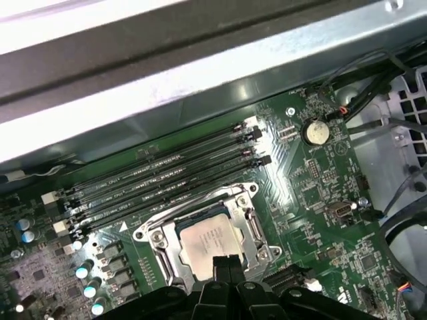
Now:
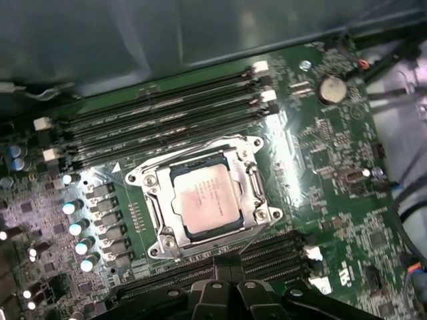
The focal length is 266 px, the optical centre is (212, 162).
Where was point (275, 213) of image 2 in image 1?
[275, 251]
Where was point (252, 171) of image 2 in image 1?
[251, 216]
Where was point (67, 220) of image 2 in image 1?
[80, 282]
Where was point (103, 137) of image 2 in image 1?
[108, 199]
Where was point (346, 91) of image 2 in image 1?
[329, 132]
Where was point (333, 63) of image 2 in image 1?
[315, 107]
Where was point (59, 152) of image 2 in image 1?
[68, 222]
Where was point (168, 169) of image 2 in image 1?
[173, 223]
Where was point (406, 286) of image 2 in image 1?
[398, 301]
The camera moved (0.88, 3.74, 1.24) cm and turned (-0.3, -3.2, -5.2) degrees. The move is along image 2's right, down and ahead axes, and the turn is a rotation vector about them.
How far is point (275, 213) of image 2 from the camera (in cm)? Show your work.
In image 1: (275, 251)
Lens distortion: small
Corrected for the turn = (275, 251) rotated by (0.3, 3.2, 5.2) degrees = (282, 257)
Shift in y = 257 - 213 = 44 px
Pixels from centre = 257 - 162 = 95 px
Depth = (focal length * move down - pixels from centre * move ahead) / shift = (266 * 3.74 - 95 * 1.24) / 44 = (994.84 - 117.8) / 44 = 877.04 / 44 = 19.9 cm
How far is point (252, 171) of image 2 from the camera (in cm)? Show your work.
In image 1: (251, 216)
Lens distortion: small
Corrected for the turn = (251, 216) rotated by (0.3, 3.2, 5.2) degrees = (261, 219)
Shift in y = 219 - 171 = 48 px
Pixels from centre = 219 - 162 = 57 px
Depth = (focal length * move down - pixels from centre * move ahead) / shift = (266 * 3.74 - 57 * 1.24) / 48 = (994.84 - 70.68) / 48 = 924.16 / 48 = 19.3 cm
